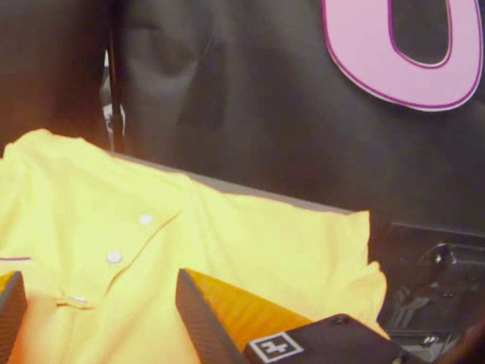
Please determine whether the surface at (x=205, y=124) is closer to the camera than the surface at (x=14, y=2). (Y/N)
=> N
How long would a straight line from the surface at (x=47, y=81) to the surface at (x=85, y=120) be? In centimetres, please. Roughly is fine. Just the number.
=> 14
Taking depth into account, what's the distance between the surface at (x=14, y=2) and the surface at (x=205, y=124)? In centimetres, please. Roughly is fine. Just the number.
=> 38
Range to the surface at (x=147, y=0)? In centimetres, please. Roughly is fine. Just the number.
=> 43
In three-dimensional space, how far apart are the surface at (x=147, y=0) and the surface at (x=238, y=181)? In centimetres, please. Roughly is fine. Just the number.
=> 40
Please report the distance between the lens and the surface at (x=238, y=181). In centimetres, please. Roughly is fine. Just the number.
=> 56
